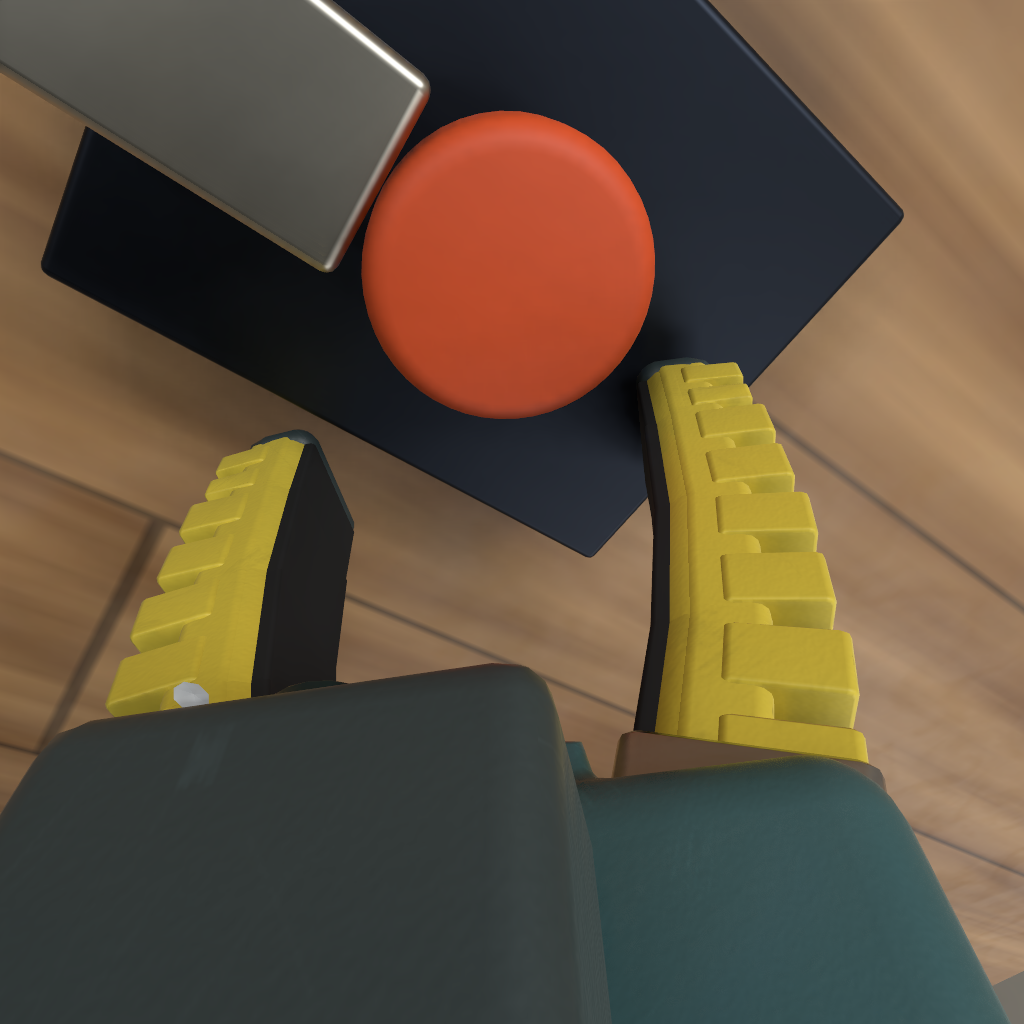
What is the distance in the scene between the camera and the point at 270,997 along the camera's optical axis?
2.5cm

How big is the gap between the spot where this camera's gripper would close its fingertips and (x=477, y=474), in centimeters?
0.8

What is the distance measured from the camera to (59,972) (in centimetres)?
2.8

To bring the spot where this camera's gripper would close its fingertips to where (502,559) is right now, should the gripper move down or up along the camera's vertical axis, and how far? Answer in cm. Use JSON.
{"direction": "down", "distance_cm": 2.6}

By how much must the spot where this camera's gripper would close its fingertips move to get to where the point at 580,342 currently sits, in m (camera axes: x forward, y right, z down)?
(-0.041, 0.017, -0.016)

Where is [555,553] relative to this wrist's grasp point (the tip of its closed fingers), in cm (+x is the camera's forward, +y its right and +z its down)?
(6.8, 2.0, 2.4)

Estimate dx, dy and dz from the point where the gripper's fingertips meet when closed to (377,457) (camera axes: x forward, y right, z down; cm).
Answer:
(4.1, -3.2, -0.5)

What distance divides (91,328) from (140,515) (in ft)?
0.177

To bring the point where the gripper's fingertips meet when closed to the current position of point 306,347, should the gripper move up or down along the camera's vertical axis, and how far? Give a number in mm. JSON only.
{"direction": "up", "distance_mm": 22}

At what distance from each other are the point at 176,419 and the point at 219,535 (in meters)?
0.074

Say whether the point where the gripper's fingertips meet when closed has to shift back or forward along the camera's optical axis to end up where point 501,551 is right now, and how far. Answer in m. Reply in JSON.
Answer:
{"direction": "forward", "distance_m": 0.065}

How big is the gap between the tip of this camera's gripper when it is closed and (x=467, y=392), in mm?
40

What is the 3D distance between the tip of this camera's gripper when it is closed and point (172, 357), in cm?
8.5

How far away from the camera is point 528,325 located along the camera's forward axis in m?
0.098

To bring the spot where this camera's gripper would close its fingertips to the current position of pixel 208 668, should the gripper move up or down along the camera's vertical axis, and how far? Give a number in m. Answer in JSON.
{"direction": "down", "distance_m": 0.031}

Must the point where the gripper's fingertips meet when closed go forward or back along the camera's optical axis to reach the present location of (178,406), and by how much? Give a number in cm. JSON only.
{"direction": "forward", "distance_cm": 2.6}

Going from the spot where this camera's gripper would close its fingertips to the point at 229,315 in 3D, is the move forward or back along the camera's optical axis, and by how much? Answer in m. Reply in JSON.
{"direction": "back", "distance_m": 0.019}

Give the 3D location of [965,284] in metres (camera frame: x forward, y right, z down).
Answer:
(0.174, 0.121, -0.061)

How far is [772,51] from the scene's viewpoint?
13.9 centimetres

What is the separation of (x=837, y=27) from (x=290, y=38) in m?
0.120
